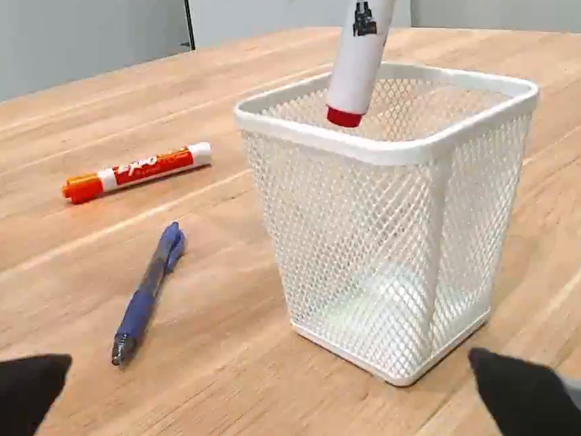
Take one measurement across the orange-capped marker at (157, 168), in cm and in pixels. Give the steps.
Real size ~ 12.0 cm
Edges: (62, 194), (210, 154)
Apparent size = sqrt((210 - 62)**2 + (194 - 154)**2) = 153 px
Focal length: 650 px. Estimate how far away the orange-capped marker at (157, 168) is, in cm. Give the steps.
Distance from the camera = focal length * real size / apparent size = 650 * 12.0 / 153 = 51.0 cm
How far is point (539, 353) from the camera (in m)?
0.273
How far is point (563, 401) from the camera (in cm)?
8.7
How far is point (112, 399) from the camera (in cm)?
27.5
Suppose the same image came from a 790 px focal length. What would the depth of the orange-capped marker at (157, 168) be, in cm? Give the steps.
Distance from the camera = focal length * real size / apparent size = 790 * 12.0 / 153 = 62.0 cm
